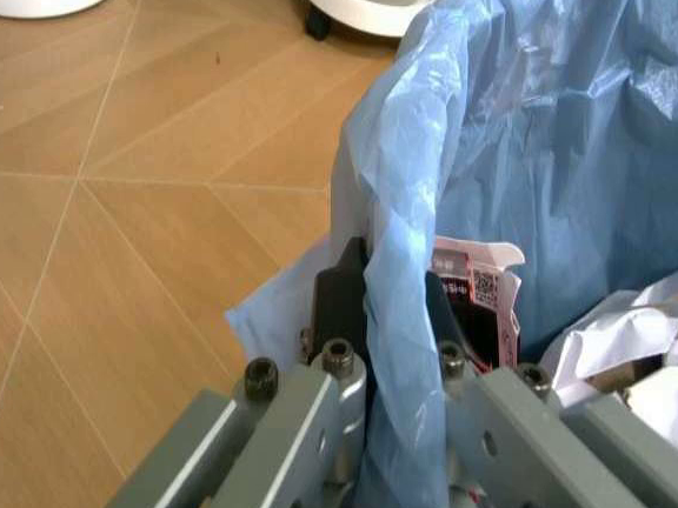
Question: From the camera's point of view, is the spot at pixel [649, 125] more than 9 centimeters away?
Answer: yes

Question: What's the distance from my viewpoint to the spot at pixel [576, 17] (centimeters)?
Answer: Maybe 15.2 centimeters.

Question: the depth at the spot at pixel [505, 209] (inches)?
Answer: That's 7.7 inches.

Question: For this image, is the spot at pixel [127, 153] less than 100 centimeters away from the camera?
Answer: yes

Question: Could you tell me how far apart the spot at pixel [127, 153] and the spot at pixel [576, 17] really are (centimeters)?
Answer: Best guess: 67.6 centimeters.

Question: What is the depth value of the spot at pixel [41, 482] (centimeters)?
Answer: About 41.3 centimeters from the camera.

